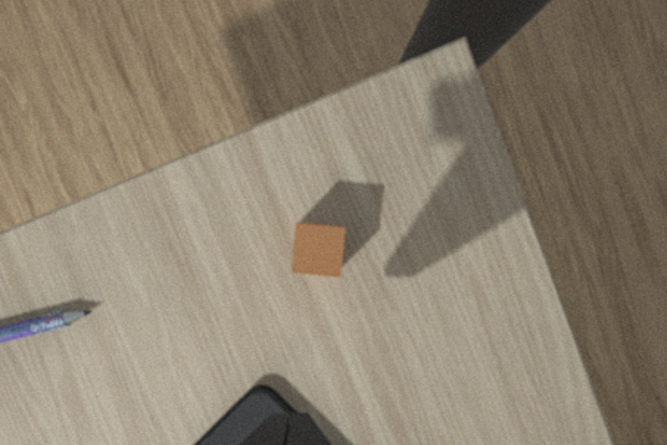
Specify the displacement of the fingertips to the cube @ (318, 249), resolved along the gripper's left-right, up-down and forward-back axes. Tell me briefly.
0.011 m right, 0.064 m up and 0.031 m forward to get there.
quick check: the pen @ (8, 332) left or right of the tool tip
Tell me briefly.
Left, judging by the image.
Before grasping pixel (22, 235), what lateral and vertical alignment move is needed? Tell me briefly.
Approximately 0.146 m left and 0.069 m up.
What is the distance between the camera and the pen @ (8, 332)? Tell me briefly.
Roughly 0.212 m.
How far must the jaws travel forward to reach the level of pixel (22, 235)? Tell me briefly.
About 0.060 m.
